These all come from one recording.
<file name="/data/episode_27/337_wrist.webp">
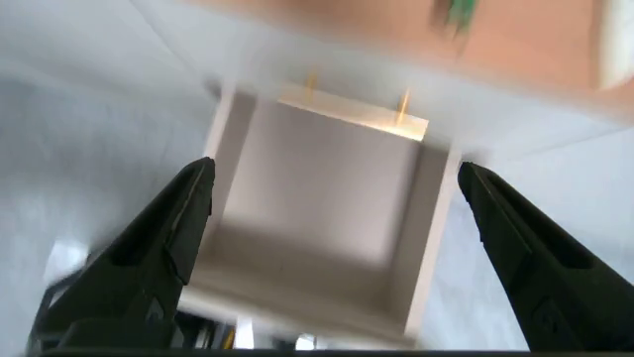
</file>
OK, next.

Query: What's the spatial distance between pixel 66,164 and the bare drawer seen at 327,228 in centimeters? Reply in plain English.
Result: The vector from pixel 66,164 to the bare drawer seen at 327,228 has a length of 92.6 cm.
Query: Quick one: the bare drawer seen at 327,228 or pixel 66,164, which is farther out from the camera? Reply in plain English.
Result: In terms of distance to the camera, between pixel 66,164 and the bare drawer seen at 327,228 the larger belongs to pixel 66,164.
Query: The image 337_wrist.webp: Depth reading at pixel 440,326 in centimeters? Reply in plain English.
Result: The z-distance from the camera to pixel 440,326 is 100.7 cm.
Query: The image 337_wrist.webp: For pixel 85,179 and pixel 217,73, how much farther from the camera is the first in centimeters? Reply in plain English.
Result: Measured from the camera, pixel 85,179 sits behind pixel 217,73 by 61.2 cm.
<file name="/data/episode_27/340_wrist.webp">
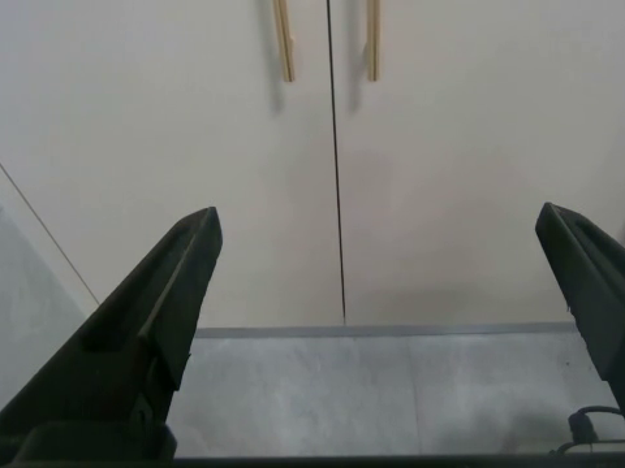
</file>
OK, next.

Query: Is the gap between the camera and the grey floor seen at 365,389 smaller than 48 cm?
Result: nope
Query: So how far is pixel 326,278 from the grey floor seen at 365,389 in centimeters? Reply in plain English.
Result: As the crow flies, pixel 326,278 to the grey floor seen at 365,389 is 27.4 cm.
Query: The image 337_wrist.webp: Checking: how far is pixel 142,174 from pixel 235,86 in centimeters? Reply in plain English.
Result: The 3D distance between pixel 142,174 and pixel 235,86 comes to 72.9 cm.
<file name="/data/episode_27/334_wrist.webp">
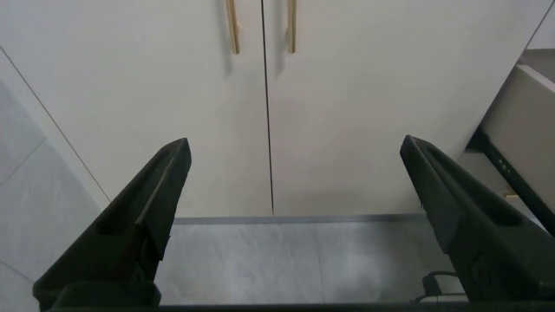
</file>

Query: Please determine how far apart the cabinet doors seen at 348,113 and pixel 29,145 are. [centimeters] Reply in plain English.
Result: distance from the cabinet doors seen at 348,113 to pixel 29,145 is roughly 60.5 cm
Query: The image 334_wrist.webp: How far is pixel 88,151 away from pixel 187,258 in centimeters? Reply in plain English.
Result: Measured point to point, pixel 88,151 and pixel 187,258 are 40.5 cm apart.
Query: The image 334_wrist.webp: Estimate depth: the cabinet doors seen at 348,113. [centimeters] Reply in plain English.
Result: The z-distance from the camera to the cabinet doors seen at 348,113 is 54.4 cm.
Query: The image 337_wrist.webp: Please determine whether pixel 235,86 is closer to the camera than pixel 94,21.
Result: nope
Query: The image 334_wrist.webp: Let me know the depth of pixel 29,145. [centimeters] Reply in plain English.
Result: The depth at pixel 29,145 is 53.0 cm.
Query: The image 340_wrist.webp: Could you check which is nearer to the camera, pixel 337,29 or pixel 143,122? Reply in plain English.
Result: Of pixel 337,29 and pixel 143,122, the one in front from the camera's view is pixel 337,29.
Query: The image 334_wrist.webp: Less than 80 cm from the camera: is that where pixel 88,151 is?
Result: yep
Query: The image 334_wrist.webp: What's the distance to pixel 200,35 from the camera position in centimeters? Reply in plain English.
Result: The estimated depth of pixel 200,35 from the camera is 43.2 cm.
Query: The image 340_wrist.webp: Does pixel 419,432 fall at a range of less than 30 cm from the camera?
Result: nope
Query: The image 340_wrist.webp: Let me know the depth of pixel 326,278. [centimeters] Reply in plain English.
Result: Measured from the camera, pixel 326,278 is 68.6 cm away.
